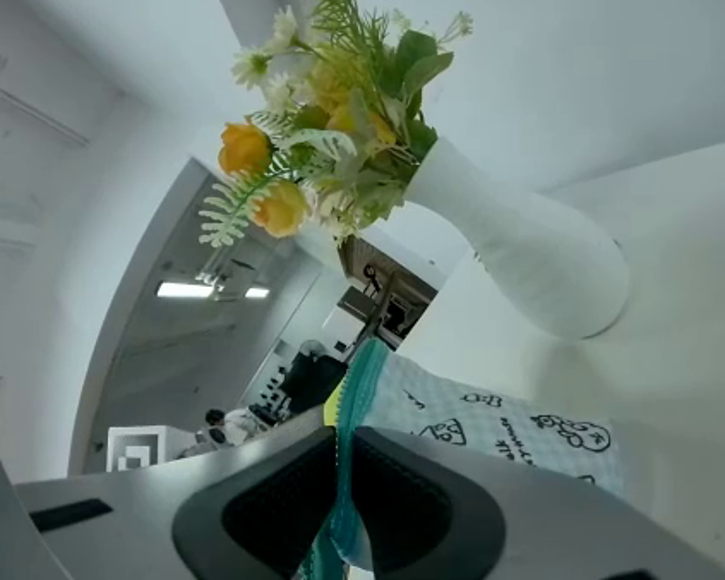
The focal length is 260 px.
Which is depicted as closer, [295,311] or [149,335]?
[149,335]

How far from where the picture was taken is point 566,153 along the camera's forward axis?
421 millimetres

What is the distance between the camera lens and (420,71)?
4.91 inches

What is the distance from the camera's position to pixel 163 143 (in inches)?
45.91

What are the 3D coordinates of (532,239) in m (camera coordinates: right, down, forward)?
(0.120, -0.036, 0.165)

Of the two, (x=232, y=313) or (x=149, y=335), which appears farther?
(x=232, y=313)

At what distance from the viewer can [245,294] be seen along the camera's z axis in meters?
4.330

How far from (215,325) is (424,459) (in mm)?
5061

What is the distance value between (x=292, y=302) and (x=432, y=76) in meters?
4.394

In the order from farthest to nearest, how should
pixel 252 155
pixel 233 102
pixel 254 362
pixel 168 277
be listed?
1. pixel 254 362
2. pixel 168 277
3. pixel 233 102
4. pixel 252 155

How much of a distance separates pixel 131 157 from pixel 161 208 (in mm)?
459

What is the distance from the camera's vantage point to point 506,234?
173 mm

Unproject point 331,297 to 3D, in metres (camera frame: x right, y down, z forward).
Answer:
(-0.518, 0.130, 4.309)

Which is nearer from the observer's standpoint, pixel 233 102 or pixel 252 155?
pixel 252 155

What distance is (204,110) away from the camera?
35.92 inches

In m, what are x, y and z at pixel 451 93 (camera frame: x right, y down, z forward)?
(0.194, -0.422, 0.471)

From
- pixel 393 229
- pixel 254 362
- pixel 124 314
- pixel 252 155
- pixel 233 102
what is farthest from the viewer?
pixel 254 362

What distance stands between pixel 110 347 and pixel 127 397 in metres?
2.733

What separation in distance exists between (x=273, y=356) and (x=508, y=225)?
4630 millimetres

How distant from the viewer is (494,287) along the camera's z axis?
42.1 cm

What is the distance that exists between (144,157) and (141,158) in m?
0.028

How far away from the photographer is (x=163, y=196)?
3.838 feet

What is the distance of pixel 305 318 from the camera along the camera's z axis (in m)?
4.329
